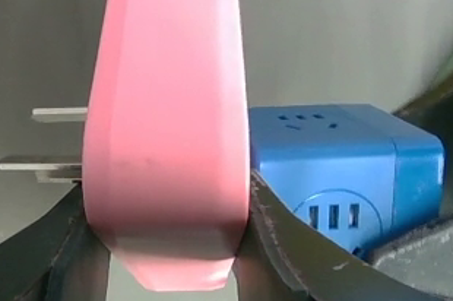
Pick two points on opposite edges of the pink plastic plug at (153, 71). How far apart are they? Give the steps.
Real size ≈ 3.0 cm
Endpoints: (95, 71), (243, 71)
Size in the image = 243 − 95 = 148 px
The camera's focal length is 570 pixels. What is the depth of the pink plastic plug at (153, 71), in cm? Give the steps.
Depth = focal length × real size / size in the image = 570 × 3.0 / 148 = 11.6 cm
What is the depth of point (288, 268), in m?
0.083
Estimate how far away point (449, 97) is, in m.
0.226
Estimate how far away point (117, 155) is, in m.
0.108
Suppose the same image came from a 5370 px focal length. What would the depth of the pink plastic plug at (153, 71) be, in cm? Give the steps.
Depth = focal length × real size / size in the image = 5370 × 3.0 / 148 = 108.9 cm
